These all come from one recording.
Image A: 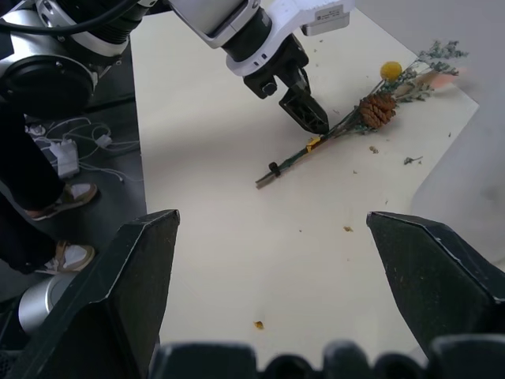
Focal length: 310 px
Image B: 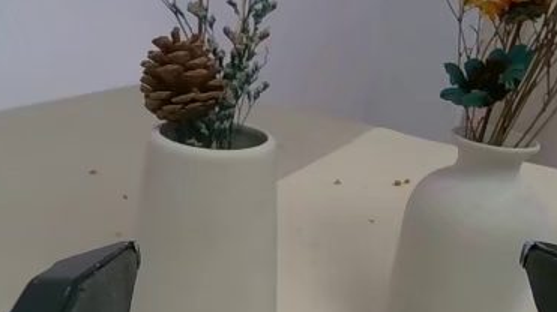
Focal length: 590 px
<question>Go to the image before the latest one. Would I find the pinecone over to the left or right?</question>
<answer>right</answer>
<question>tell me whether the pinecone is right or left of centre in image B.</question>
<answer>left</answer>
